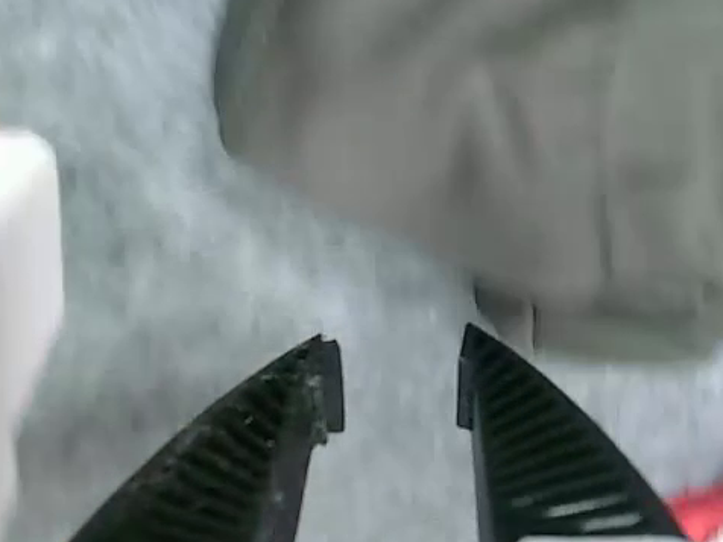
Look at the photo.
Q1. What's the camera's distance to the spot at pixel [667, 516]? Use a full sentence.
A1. From where the picture was taken, the spot at pixel [667, 516] is about 8.5 cm away.

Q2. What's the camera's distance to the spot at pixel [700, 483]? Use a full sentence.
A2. From where the picture was taken, the spot at pixel [700, 483] is about 24.4 cm away.

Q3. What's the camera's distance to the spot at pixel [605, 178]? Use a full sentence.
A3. From where the picture was taken, the spot at pixel [605, 178] is about 18.0 cm away.

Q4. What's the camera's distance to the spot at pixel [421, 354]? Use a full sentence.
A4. From where the picture was taken, the spot at pixel [421, 354] is about 20.0 cm away.

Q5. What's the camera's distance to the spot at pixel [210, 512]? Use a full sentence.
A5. From where the picture was taken, the spot at pixel [210, 512] is about 9.0 cm away.

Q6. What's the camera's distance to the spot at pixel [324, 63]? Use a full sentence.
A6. From where the picture was taken, the spot at pixel [324, 63] is about 15.6 cm away.

